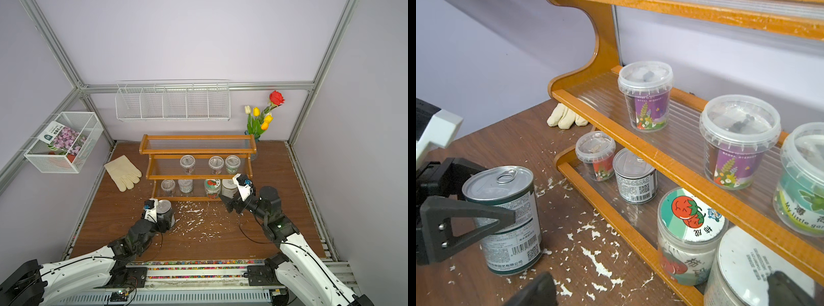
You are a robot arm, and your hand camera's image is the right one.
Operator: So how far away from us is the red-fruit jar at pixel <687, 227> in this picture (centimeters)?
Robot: 23.4
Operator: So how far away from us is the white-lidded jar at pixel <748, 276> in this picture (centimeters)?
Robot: 17.6
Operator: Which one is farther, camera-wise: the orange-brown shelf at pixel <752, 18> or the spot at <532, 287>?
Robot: orange-brown shelf at pixel <752, 18>
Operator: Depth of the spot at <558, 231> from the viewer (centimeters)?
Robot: 39.4
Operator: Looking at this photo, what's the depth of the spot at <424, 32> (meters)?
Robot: 0.612
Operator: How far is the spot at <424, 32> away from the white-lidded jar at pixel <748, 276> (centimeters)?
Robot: 79.1
